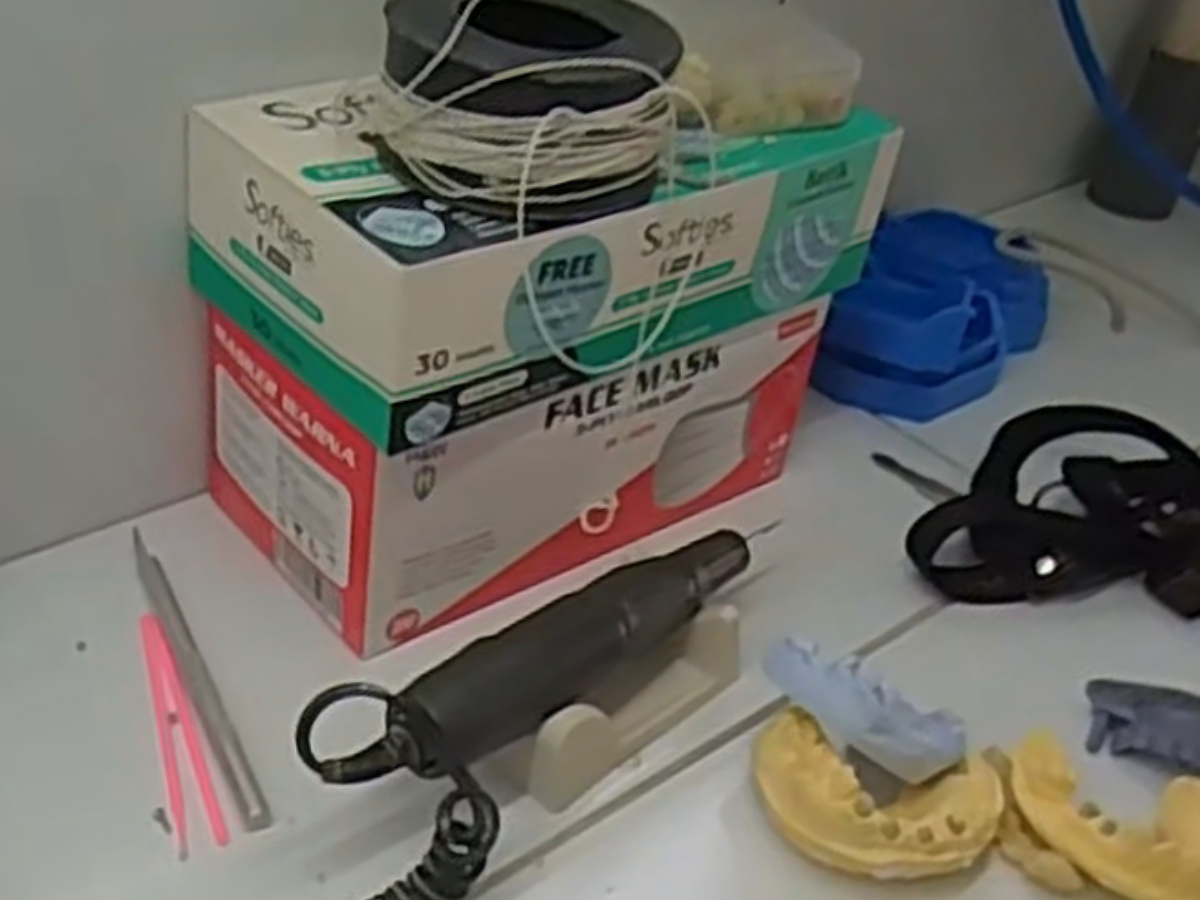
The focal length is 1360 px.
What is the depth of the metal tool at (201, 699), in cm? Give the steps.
Edges: (134, 527), (261, 830)
Real size parallel to the image plane ≈ 10.3 cm
Apparent size = √((261 - 134)² + (830 - 527)²) = 329 px
Distance from the camera = focal length · real size / apparent size = 1360 · 10.3 / 329 = 42.6 cm
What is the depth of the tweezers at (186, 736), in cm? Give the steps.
Edges: (150, 613), (213, 846)
Real size parallel to the image plane ≈ 7.2 cm
Apparent size = √((213 - 150)² + (846 - 613)²) = 241 px
Distance from the camera = focal length · real size / apparent size = 1360 · 7.2 / 241 = 40.6 cm
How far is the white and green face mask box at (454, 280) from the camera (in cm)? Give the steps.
Edges: (187, 223), (863, 267)
Real size parallel to the image plane ≈ 22.0 cm
Apparent size = √((863 - 187)² + (267 - 223)²) = 677 px
Distance from the camera = focal length · real size / apparent size = 1360 · 22.0 / 677 = 44.2 cm
